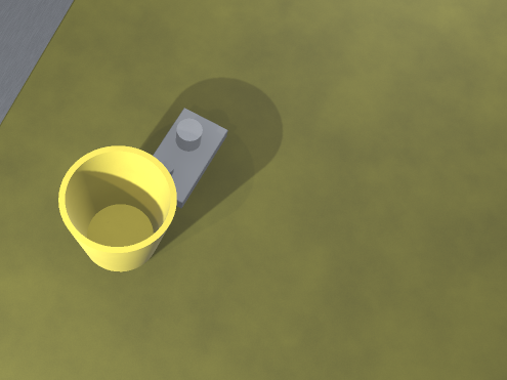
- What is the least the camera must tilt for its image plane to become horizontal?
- 27°.
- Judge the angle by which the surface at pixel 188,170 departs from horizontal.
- 0°.
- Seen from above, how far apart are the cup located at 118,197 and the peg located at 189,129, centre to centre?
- 9.8 centimetres.
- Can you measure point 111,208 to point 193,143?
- 8.4 centimetres.
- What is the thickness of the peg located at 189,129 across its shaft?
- 2.1 centimetres.
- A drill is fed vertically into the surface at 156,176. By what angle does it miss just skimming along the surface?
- 9°.
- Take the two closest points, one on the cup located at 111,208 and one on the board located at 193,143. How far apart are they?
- 1.4 centimetres.
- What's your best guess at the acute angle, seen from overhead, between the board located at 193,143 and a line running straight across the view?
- 63°.
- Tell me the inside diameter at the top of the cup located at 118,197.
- 7.5 centimetres.
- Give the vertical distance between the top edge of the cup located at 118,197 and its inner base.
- 6.9 centimetres.
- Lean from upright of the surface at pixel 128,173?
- 9°.
